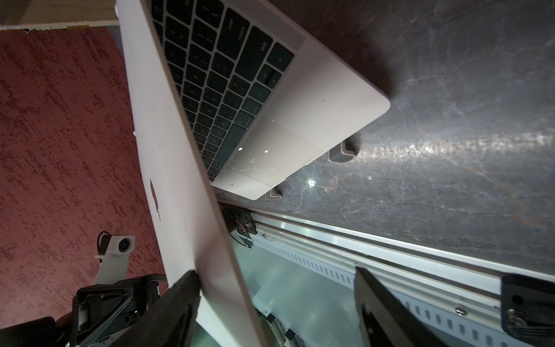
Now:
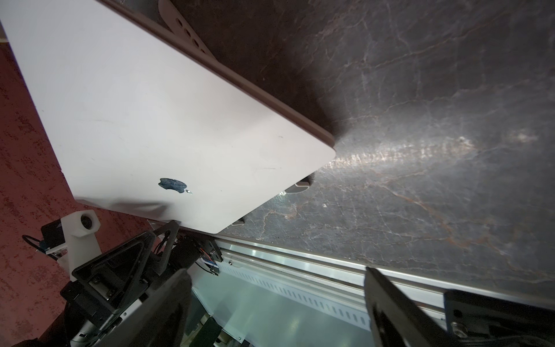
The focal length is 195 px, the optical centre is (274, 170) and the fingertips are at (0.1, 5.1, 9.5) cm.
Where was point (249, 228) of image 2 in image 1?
[286, 201]
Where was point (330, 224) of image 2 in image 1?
[373, 198]
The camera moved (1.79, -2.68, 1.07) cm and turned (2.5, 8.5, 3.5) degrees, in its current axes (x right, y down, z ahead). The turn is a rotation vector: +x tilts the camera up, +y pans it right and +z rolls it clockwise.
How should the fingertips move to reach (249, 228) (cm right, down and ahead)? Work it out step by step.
Match in image 1: (286, 201)
Lens distortion: small, but non-square pixels can throw off triangulation
Depth by eye ~ 35.4 cm
Right of the camera ~ -4.6 cm
Down from the camera ~ 9.7 cm
Offset = (right, down, depth) - fingertips = (-4.6, 9.7, 35.4) - (0.1, 5.1, 9.5) = (-4.7, 4.6, 25.9) cm
Is that point where the fingertips would close? no
